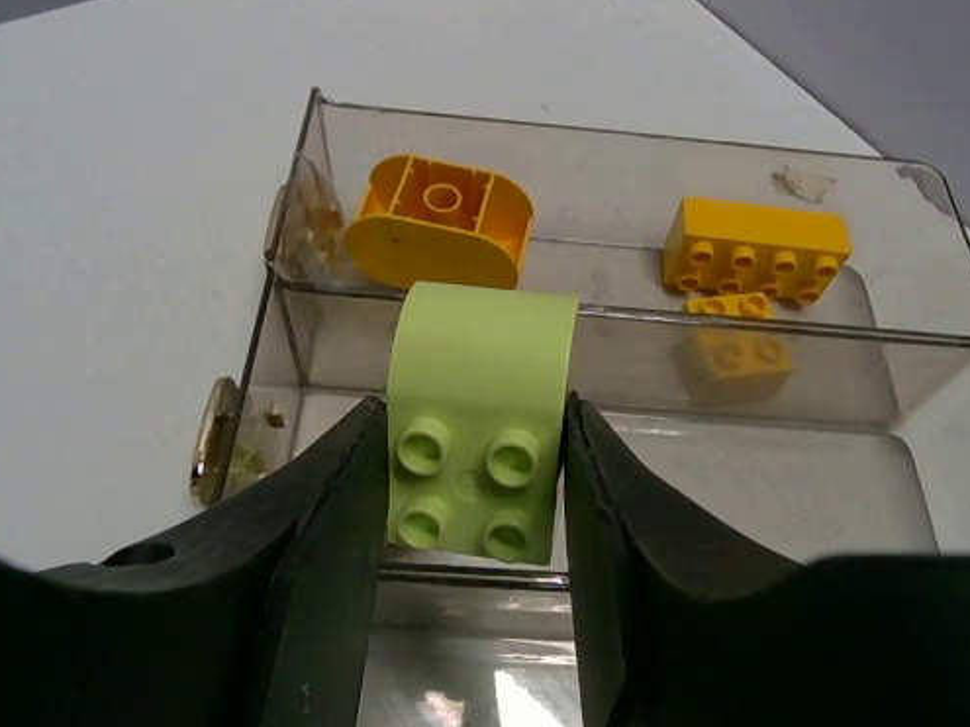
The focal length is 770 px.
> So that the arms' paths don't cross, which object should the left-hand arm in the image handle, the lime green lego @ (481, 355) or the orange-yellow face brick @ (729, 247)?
the lime green lego
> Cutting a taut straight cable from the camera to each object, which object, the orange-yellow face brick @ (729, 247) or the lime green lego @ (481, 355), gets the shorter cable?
the lime green lego
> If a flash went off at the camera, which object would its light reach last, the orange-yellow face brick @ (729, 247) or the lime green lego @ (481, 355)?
the orange-yellow face brick
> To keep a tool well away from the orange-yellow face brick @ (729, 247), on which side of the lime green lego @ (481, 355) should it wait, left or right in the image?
left
